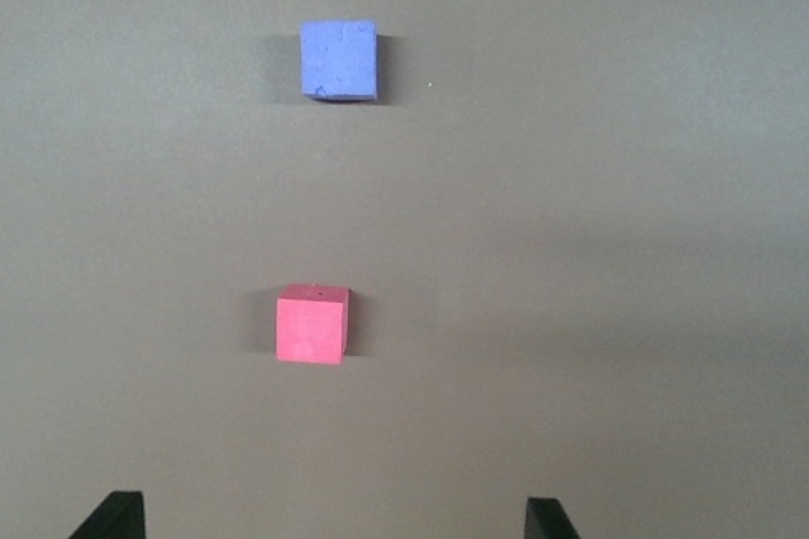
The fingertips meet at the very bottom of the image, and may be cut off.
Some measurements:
- Would the hand remain short of the purple-blue cube at (x=340, y=70) following a 500 mm forward move along its axis?
- No
- What planar move lines the claw up with the pinkish-red cube at (x=310, y=311), no forward motion in millimetres?
- Left by 49 mm, up by 6 mm
- wrist camera vertical offset from the gripper's centerline to the purple-blue cube at (x=340, y=70)
(Unit: millimetres)
- Up by 211 mm
- Estimate depth: the pinkish-red cube at (x=310, y=311). (Unit: millimetres)
- 578 mm
